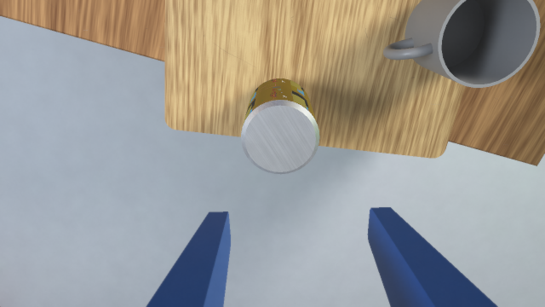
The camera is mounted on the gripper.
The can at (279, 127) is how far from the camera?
~0.34 meters

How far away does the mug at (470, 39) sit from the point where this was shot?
~0.41 meters

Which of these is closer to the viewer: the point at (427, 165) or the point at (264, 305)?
The point at (427, 165)

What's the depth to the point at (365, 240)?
~1.36 meters

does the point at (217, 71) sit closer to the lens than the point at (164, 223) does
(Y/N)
Y

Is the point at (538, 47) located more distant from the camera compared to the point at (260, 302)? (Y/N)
N

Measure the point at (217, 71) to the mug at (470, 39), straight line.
~0.29 meters

